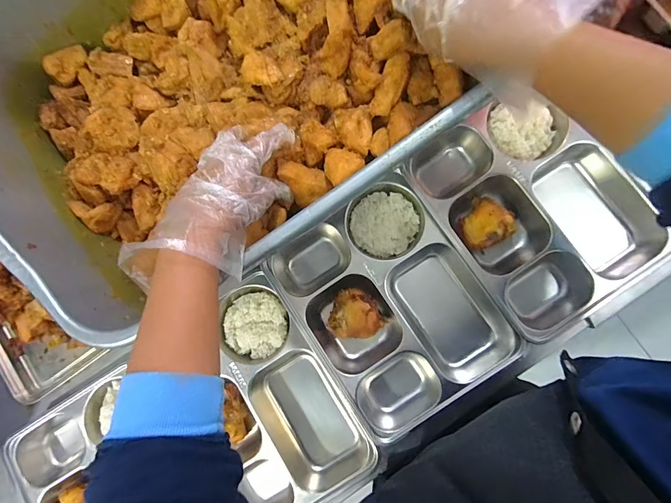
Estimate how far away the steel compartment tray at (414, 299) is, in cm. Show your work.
Edges: (332, 216), (452, 397)
Physical size ≈ 27.5 cm
Apparent size = √((452 − 332)² + (397 − 216)²) = 217 px
Focal length ≈ 370 px
Distance = focal length × physical size / apparent size = 370 × 27.5 / 217 = 46.9 cm
